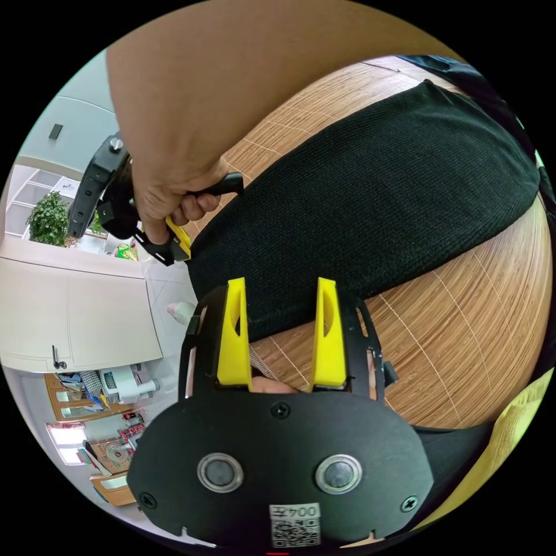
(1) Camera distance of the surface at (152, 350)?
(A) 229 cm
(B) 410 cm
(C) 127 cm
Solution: (C)
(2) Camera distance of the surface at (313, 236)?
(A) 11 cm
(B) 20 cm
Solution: (B)
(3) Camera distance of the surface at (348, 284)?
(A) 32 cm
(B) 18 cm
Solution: (B)
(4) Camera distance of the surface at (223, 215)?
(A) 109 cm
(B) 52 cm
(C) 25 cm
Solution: (C)
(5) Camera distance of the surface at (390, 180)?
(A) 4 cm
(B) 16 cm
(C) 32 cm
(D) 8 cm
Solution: (B)
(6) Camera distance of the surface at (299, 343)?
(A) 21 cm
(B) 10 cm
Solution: (A)
